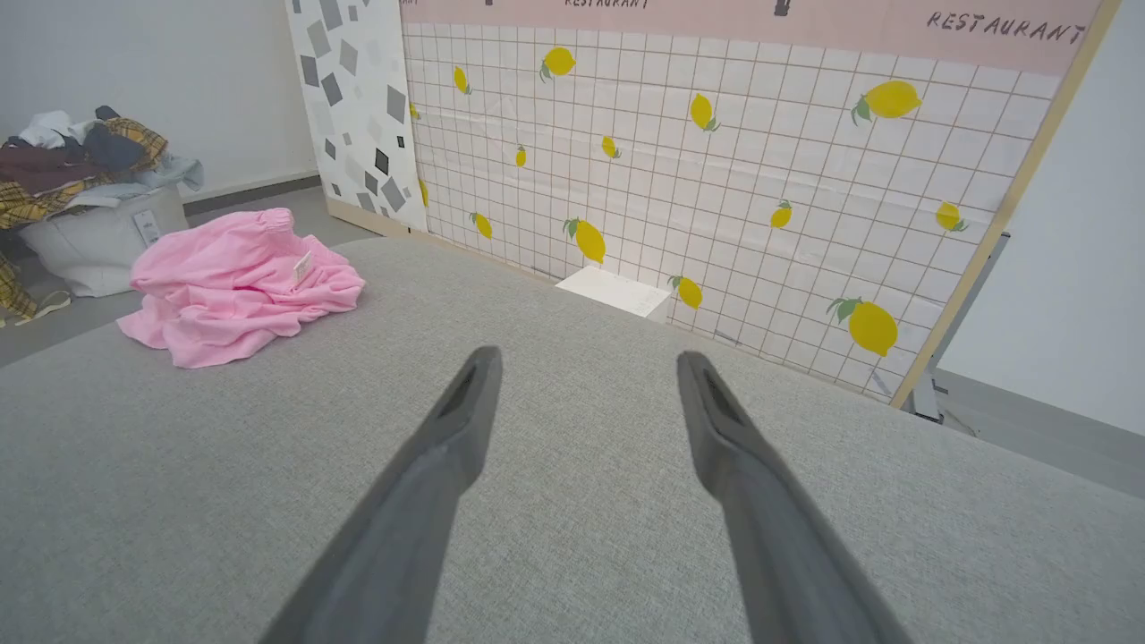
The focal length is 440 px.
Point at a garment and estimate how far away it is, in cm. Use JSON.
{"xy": [237, 291], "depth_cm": 36.1}
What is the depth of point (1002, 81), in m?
0.564
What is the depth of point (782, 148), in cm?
74.5
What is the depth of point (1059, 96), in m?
0.538
